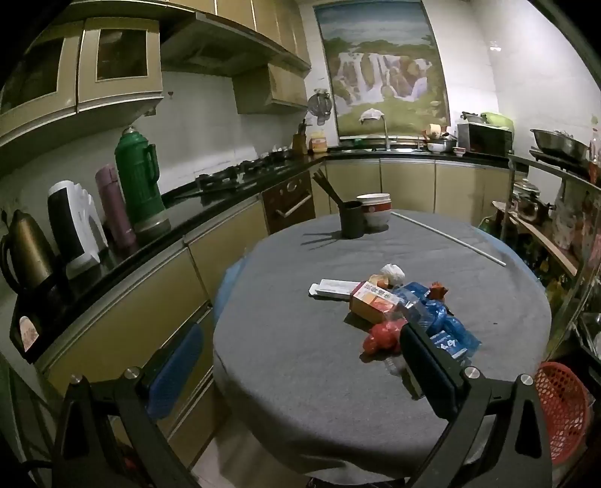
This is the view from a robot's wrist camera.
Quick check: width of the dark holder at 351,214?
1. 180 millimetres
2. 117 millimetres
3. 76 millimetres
3

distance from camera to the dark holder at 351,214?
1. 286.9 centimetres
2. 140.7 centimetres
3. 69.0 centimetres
3

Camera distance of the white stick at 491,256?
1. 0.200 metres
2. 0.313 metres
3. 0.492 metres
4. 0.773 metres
3

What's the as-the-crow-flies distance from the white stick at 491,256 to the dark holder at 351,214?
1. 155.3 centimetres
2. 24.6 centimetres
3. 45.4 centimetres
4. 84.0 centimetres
3

